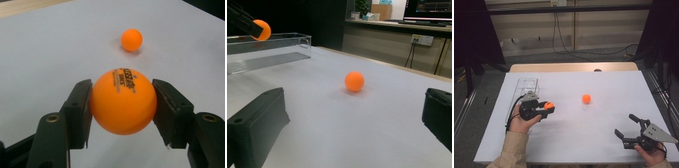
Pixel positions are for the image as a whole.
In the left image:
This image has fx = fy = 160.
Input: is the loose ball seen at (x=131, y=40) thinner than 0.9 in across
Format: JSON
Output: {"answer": false}
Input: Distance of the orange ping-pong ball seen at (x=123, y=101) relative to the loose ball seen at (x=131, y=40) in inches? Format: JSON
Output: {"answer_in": 8.8}
